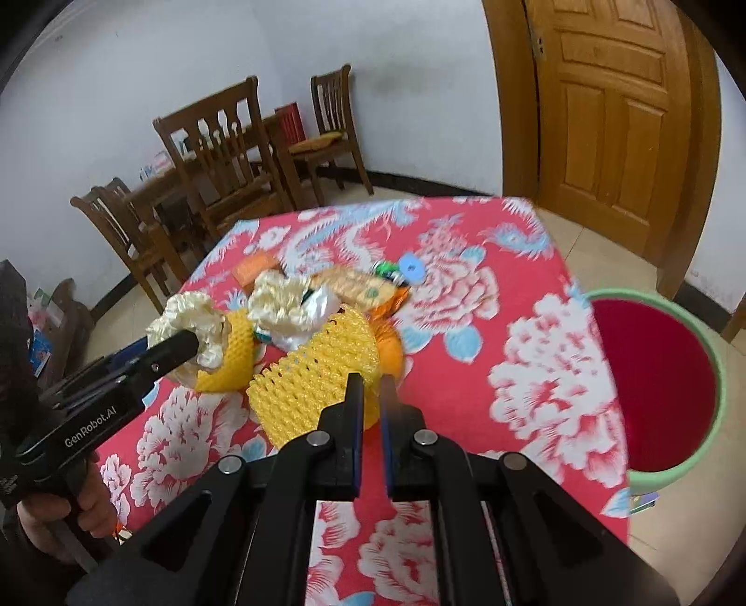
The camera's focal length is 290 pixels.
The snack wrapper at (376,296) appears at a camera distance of 26.6 centimetres.
